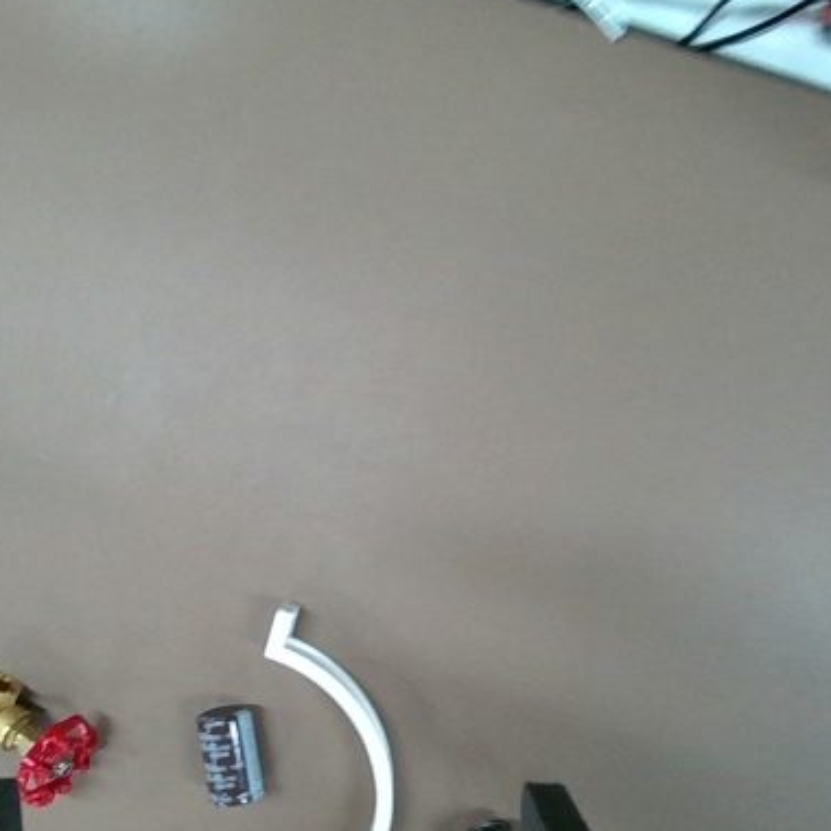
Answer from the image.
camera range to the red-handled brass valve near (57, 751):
433 mm
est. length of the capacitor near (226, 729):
50 mm
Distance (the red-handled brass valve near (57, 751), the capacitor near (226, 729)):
87 mm
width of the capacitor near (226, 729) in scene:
28 mm
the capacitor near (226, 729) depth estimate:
435 mm
